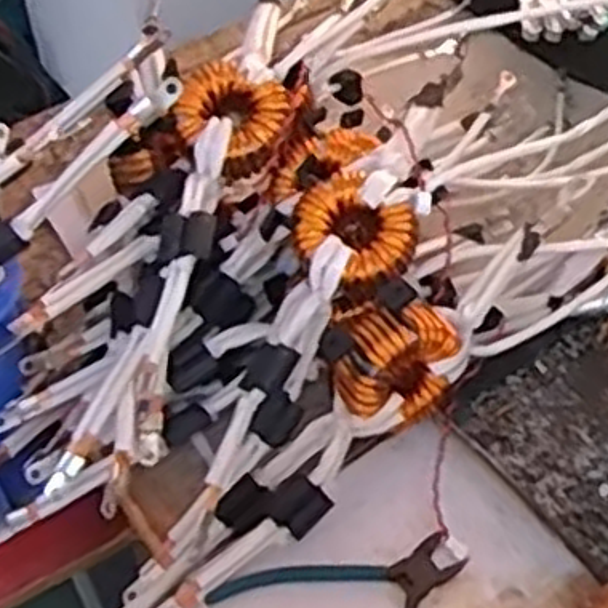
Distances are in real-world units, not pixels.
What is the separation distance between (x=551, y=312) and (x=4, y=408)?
1.194 ft

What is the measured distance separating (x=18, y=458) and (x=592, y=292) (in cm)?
39.9

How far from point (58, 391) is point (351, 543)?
0.217 m

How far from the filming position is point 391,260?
645 mm

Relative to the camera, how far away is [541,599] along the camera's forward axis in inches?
23.68

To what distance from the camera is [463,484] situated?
2.121 ft

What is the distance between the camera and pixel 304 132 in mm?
716

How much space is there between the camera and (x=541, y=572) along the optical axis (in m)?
0.614

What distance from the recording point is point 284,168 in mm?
706

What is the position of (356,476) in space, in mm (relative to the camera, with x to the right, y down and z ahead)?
(34, 111, 666)

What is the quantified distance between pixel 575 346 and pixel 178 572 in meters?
0.315

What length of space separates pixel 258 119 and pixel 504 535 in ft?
1.028

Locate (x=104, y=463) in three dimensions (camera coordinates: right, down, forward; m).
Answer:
(-0.128, 0.103, 0.671)

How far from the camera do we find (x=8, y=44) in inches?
79.53

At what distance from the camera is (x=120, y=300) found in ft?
2.252

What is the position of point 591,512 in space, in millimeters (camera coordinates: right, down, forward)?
(179, 130, 634)

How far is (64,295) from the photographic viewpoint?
2.103ft
